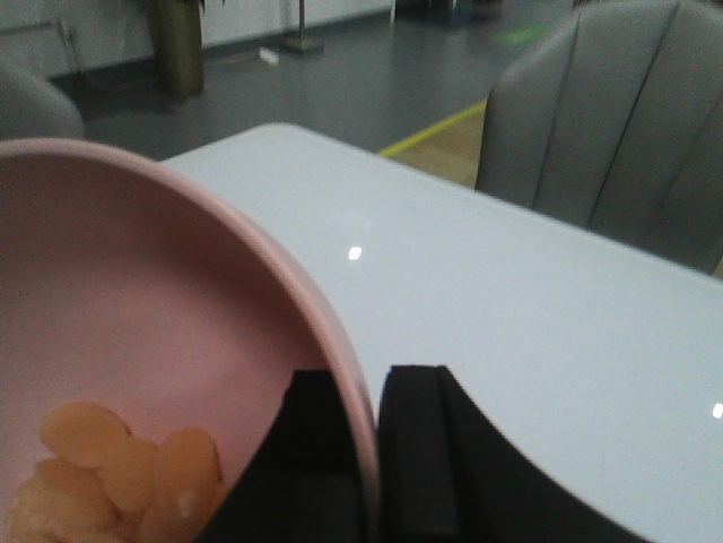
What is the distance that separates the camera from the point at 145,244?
0.448 feet

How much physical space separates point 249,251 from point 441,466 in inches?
2.38

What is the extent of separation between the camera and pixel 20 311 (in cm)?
14.2

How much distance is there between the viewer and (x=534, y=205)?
3.671 ft

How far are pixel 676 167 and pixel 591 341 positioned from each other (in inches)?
23.62

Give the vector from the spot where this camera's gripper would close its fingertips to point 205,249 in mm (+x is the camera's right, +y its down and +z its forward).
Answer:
(-40, -34, 17)

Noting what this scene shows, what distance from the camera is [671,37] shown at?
3.104 ft

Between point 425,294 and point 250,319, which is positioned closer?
point 250,319

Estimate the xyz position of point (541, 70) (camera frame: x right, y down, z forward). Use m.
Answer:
(0.325, -0.332, 0.993)

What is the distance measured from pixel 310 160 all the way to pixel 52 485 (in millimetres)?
645

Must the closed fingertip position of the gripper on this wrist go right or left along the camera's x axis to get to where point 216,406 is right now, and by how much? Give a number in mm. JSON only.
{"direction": "left", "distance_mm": 41}

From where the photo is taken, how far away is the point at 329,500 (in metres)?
0.07

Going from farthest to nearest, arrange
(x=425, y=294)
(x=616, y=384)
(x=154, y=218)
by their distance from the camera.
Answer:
(x=425, y=294), (x=616, y=384), (x=154, y=218)

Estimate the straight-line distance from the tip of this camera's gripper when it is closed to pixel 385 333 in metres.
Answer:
0.37

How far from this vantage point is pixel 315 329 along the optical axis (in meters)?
0.10

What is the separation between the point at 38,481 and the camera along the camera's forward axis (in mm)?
148

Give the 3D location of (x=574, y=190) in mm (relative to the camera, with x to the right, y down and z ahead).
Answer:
(414, -130, 1073)

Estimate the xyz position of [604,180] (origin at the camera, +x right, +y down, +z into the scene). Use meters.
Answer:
(0.462, -0.146, 1.050)

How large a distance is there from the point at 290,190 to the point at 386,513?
0.63m

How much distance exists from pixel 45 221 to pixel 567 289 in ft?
1.66

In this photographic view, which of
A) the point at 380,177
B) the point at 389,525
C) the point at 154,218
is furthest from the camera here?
the point at 380,177

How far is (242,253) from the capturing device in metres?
0.12

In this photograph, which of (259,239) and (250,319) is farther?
(250,319)

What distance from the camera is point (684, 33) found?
932mm

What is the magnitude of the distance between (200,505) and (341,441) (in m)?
0.07

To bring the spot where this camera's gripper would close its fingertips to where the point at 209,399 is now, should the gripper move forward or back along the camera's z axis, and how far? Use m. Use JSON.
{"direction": "forward", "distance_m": 0.032}

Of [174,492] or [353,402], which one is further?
[174,492]
